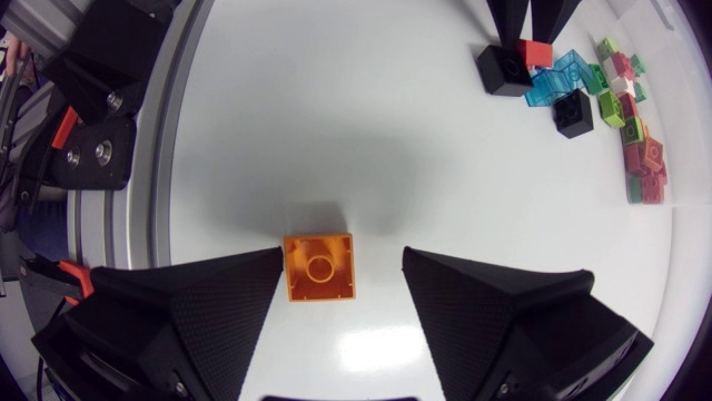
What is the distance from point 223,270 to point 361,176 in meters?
0.093

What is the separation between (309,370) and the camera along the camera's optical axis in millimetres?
125

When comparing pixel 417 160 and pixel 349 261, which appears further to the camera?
pixel 417 160

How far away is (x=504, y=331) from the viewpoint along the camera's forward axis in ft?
0.134

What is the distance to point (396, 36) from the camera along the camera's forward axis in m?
0.153

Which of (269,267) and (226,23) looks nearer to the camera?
(269,267)

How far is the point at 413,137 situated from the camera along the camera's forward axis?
145 mm

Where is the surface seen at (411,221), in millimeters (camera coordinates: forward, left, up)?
(139, -37, -19)

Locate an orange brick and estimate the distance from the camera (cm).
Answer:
(319,267), 11.4 cm

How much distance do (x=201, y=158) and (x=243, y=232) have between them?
52 mm

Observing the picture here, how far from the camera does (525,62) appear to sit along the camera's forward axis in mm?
133

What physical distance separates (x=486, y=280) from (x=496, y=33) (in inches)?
8.37

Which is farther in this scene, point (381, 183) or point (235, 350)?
point (381, 183)

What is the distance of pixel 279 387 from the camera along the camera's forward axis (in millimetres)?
122

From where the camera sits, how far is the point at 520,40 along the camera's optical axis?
5.07 inches

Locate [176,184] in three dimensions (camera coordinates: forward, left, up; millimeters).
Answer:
(134, 107, 2)

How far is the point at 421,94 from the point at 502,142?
0.066 m

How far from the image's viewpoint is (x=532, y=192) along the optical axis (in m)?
0.146
